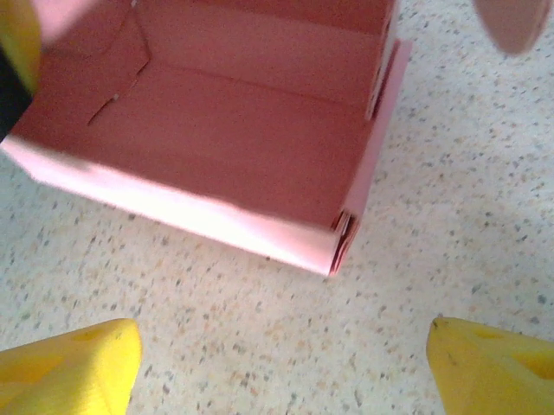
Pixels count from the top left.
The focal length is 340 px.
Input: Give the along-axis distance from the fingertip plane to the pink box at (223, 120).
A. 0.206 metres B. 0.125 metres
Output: B
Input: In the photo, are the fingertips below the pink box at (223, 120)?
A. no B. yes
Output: B
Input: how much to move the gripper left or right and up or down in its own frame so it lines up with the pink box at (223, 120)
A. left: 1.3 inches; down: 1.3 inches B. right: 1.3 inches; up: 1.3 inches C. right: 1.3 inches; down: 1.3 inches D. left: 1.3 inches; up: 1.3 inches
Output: D
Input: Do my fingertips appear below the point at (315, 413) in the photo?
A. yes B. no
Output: B
